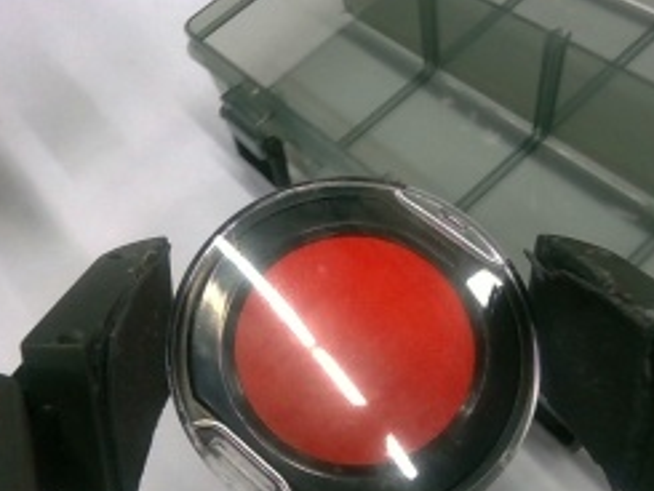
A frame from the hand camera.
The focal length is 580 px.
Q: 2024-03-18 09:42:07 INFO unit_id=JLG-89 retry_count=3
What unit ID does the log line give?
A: JLG-89
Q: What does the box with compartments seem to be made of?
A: It seems to be made of see-through, grey-green plastic.
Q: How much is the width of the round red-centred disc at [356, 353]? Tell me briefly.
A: Around 3.5 cm, I'd say.
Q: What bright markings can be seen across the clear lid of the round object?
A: White streaks of reflected light
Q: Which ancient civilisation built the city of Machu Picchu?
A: Machu Picchu was built by the Inca.
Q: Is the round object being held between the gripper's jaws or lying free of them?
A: Held between the jaws
